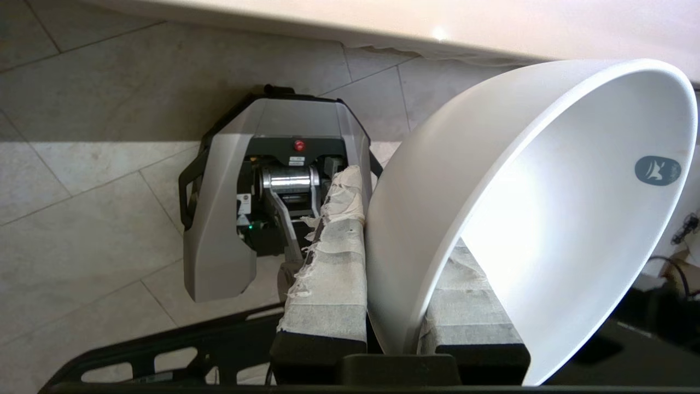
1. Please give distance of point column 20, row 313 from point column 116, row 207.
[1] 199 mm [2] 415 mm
2
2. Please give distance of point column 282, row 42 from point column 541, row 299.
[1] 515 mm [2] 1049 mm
2
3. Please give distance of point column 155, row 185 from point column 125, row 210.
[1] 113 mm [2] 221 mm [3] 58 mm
1
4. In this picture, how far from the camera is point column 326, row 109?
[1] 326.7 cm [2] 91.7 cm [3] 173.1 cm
2
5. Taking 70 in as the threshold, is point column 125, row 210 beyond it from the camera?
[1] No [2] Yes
1
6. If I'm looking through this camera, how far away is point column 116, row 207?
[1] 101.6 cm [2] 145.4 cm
1
